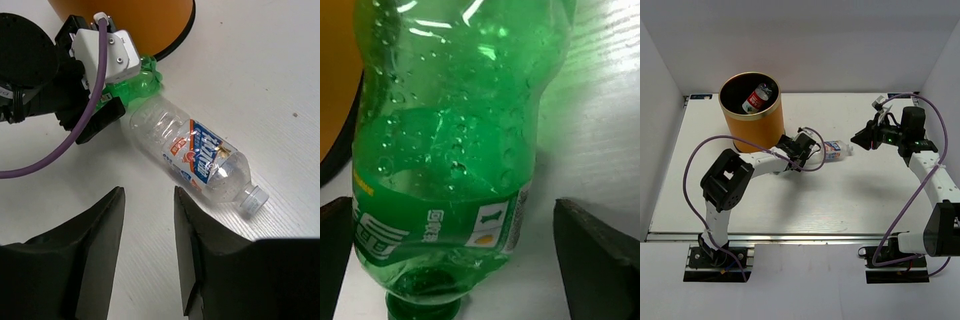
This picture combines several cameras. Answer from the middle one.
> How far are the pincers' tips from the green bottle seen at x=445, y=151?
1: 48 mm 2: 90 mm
1
